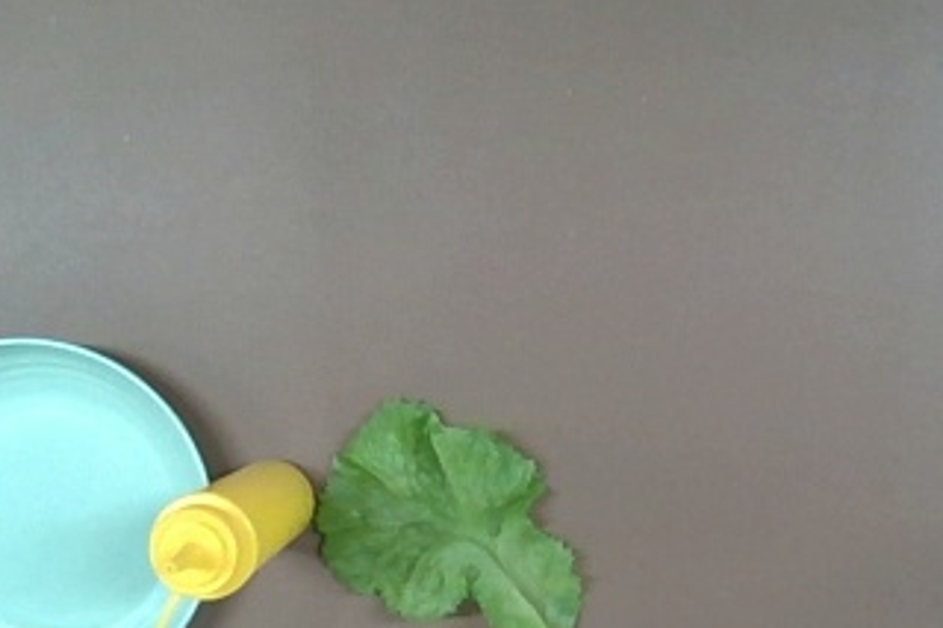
1. If the leaf and the yellow squeeze bottle at (213,538) got mixed up and traded places, where would the yellow squeeze bottle at (213,538) sit relative to the leaf afterward, right or left?
(1) right
(2) left
(1) right
2. With x set to the leaf's center column, would img[:, :x] contain the yellow squeeze bottle at (213,538)'s center?
(1) yes
(2) no
(1) yes
